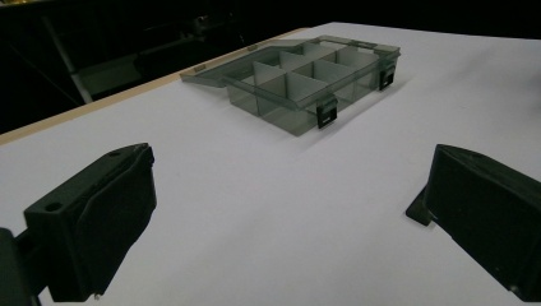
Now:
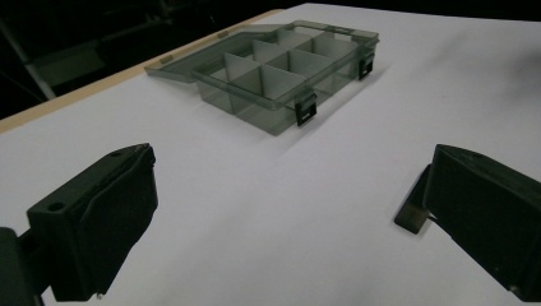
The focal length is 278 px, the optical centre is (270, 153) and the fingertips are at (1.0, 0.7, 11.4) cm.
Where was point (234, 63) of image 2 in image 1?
[262, 70]
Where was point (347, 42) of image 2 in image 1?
[369, 54]
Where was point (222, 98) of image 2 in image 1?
[250, 102]
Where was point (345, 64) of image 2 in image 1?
[366, 74]
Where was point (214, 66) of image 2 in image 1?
[244, 74]
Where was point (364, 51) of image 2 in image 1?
[385, 63]
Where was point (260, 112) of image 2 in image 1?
[285, 115]
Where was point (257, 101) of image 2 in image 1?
[281, 103]
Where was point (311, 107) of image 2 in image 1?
[332, 111]
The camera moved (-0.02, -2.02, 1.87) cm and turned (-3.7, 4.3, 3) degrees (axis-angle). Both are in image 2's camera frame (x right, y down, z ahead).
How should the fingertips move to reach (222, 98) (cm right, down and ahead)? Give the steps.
In image 1: (250, 102)
Lens distortion: small
Without the rotation = (250, 102) rotated by (3.7, -4.3, -3) degrees = (225, 84)
Shift in y = 84 - 98 = -14 px
Pixels from centre = 84 - 153 = -69 px
Depth = (focal length × move down - pixels from centre × move ahead) / shift = (278 × (-2.02) - (-69) × 1.87) / (-14) = (-561.56 - (-129.03)) / (-14) = -432.53 / (-14) = 30.9 cm
Right of the camera = (x - centre x) × depth / focal length = (222 - 270) × 30.9 / 278 = -5.3 cm
Down from the camera = (y - centre y) × depth / focal length = (98 - 153) × 30.9 / 278 = -6.1 cm
Offset = (right, down, depth) - fingertips = (-5.3, -6.1, 30.9) - (1.0, 0.7, 11.4) = (-6.3, -6.8, 19.5) cm
Between the fingers? no
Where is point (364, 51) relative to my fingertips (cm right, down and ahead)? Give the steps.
In image 1: (385, 63)
Lens distortion: small
Without the rotation = (385, 63) rotated by (3.7, -4.3, -3) degrees = (358, 40)
Shift in y = 40 - 51 = -11 px
Pixels from centre = 40 - 153 = -113 px
Depth = (focal length × move down - pixels from centre × move ahead) / shift = (278 × (-2.02) - (-113) × 1.87) / (-11) = (-561.56 - (-211.31)) / (-11) = -350.25 / (-11) = 31.8 cm
Right of the camera = (x - centre x) × depth / focal length = (364 - 270) × 31.8 / 278 = 10.8 cm
Down from the camera = (y - centre y) × depth / focal length = (51 - 153) × 31.8 / 278 = -11.7 cm
Offset = (right, down, depth) - fingertips = (10.8, -11.7, 31.8) - (1.0, 0.7, 11.4) = (9.8, -12.4, 20.4) cm
Between the fingers? no
